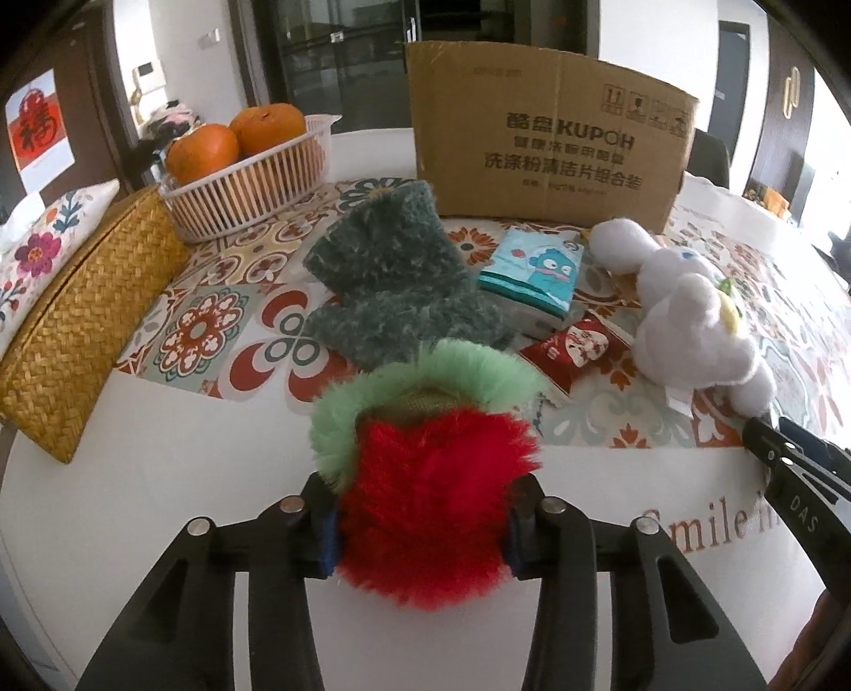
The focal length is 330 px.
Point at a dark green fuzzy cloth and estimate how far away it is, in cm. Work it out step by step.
Location: (406, 288)
Opposite edges: (320, 342), (461, 259)
Size in the image = √((461 − 320)² + (342 − 259)²) = 164 px
True size ≈ 8.9 cm
Distance = focal length × true size ÷ size in the image = 330 × 8.9 ÷ 164 = 17.9 cm
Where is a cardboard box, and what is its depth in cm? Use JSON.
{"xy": [521, 131], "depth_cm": 18.4}
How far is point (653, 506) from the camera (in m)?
0.11
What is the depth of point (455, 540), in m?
0.07
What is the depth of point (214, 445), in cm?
14.4
